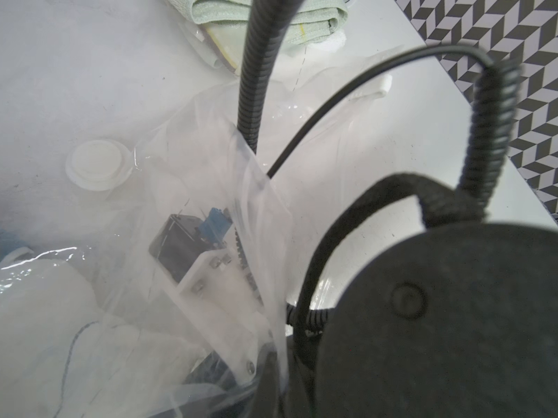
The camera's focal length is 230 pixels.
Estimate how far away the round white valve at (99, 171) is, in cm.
23.0
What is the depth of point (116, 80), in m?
0.257
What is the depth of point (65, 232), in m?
0.211
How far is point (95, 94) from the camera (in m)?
0.248
